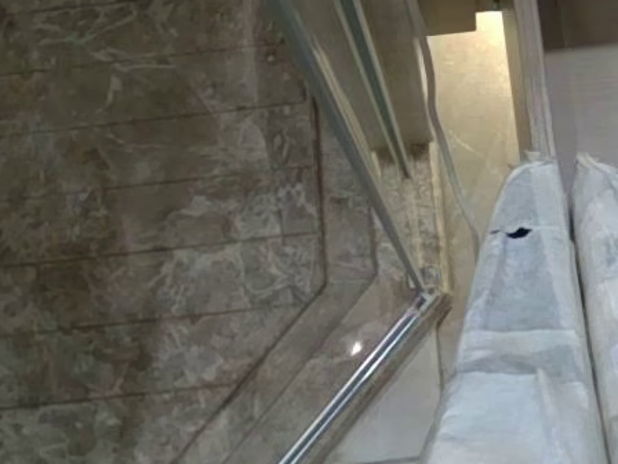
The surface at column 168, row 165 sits 108.6 cm from the camera.
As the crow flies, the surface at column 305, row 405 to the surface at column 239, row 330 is 11.3 cm.
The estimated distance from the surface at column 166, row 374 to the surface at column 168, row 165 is 24.5 cm.
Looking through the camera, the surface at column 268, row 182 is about 105.7 cm away.
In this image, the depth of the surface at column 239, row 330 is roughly 101.0 cm.
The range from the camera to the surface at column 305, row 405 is 96.7 cm.
